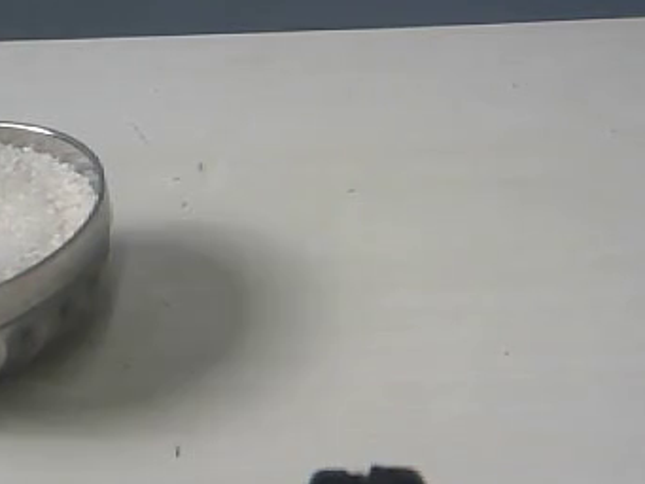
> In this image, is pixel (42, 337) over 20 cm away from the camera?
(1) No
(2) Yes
2
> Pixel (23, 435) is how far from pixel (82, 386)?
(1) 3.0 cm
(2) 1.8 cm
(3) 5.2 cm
1
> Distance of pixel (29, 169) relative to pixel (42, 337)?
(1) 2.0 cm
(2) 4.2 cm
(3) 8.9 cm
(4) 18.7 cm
3
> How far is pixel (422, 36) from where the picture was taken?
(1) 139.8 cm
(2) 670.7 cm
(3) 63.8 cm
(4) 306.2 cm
3
